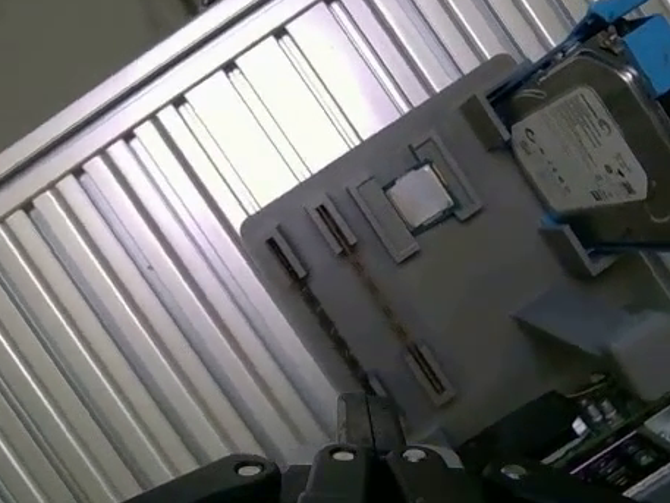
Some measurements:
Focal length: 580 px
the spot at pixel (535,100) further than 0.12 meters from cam yes
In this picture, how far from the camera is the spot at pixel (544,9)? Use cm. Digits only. 37.0
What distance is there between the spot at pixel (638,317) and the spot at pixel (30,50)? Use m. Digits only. 1.150
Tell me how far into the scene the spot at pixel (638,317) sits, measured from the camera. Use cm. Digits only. 24.4
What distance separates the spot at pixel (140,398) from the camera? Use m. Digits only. 0.375
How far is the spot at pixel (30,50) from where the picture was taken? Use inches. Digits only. 41.8
